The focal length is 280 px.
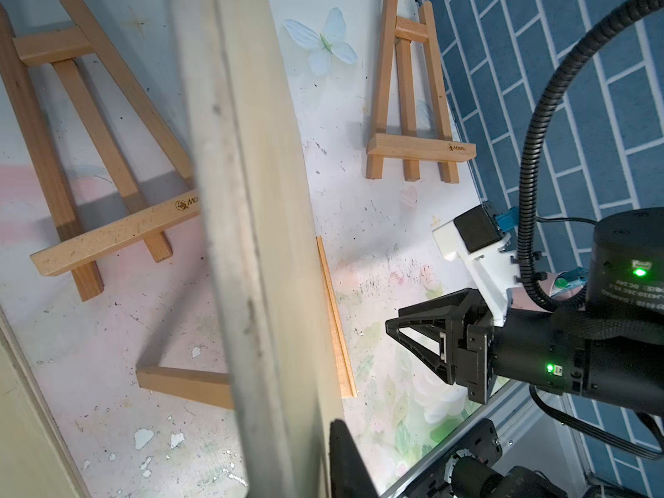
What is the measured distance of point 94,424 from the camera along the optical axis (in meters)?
0.268

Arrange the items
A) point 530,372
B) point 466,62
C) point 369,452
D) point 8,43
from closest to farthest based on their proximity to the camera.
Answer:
1. point 530,372
2. point 8,43
3. point 369,452
4. point 466,62

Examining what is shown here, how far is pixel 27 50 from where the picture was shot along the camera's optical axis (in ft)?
0.851

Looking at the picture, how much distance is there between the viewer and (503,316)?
250 millimetres

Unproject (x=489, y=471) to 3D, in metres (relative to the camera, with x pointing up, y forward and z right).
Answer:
(-0.319, 0.428, 0.239)

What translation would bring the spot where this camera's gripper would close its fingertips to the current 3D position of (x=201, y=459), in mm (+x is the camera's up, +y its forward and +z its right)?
(-180, 216, -150)

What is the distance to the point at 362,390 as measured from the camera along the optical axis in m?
0.410

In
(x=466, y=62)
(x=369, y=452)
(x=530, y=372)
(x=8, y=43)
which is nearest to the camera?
(x=530, y=372)

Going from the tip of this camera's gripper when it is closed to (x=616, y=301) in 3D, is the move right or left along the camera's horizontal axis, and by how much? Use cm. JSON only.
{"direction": "right", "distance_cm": 17.8}

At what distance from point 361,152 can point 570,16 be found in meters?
0.319

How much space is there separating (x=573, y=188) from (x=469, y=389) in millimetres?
424

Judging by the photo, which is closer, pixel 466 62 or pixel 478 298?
pixel 478 298

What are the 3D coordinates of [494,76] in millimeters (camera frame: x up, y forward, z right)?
(274, 519, 274)

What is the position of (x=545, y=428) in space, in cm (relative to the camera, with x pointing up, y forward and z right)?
(-34.0, 57.8, 42.9)

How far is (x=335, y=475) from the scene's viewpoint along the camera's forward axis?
0.226ft

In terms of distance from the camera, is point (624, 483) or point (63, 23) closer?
point (63, 23)

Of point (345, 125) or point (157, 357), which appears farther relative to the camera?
point (345, 125)

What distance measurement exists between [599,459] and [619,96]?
2.118ft

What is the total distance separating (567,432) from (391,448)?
0.445 m

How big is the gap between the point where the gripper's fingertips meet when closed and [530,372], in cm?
21.5

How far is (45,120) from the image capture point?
281 mm

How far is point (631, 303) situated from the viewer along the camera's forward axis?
0.175 metres

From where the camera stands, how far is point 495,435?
0.503 m

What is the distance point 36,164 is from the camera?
0.256 meters

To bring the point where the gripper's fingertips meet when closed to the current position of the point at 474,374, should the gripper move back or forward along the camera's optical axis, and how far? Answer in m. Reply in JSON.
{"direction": "forward", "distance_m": 0.143}

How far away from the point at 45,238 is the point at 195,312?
0.167 metres

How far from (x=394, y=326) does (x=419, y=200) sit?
256mm
